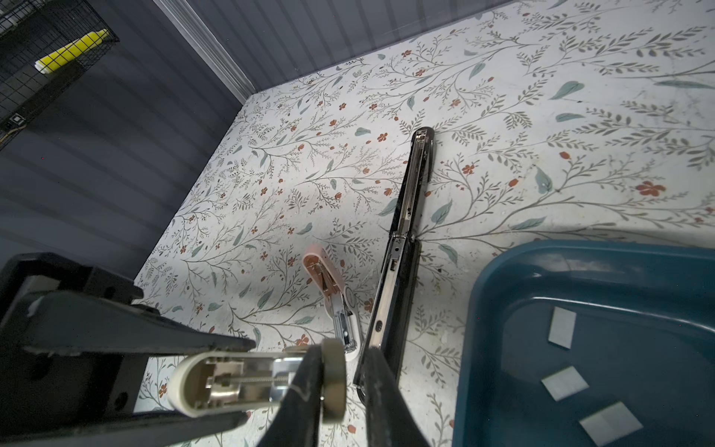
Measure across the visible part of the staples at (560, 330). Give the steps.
Actual span: about 2.5 cm
Edges: (558, 345), (565, 309)
Span in pixels = sqrt((565 - 558)^2 + (345 - 309)^2) = 37 px
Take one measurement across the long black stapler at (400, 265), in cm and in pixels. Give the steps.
Actual span: about 3.8 cm
Edges: (382, 262), (417, 269)
Span in pixels = sqrt((417 - 382)^2 + (269 - 262)^2) = 36 px
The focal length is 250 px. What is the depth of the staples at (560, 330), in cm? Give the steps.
Depth = focal length * actual span / span in pixels = 250 * 2.5 / 37 = 16.9 cm
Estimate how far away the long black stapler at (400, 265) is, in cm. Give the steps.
Depth = focal length * actual span / span in pixels = 250 * 3.8 / 36 = 26.4 cm
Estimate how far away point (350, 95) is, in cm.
48.8
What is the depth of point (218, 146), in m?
0.683
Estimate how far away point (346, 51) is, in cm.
59.9
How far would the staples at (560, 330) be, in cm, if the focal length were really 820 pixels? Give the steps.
Depth = focal length * actual span / span in pixels = 820 * 2.5 / 37 = 55.4 cm
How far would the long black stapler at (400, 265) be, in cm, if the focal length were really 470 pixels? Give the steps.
Depth = focal length * actual span / span in pixels = 470 * 3.8 / 36 = 49.6 cm
